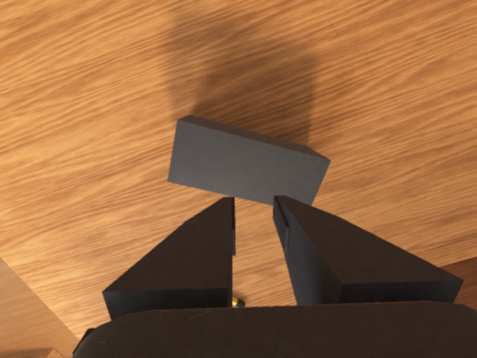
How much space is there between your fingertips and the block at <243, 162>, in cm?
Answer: 5.3 centimeters
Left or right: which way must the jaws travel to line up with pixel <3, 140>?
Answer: Left
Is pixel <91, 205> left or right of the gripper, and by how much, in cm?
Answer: 16.9 centimeters to the left
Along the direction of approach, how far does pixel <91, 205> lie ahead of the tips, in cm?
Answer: 10.2 centimeters
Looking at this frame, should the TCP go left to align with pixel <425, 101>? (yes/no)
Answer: No
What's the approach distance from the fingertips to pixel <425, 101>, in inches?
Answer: 4.3 inches
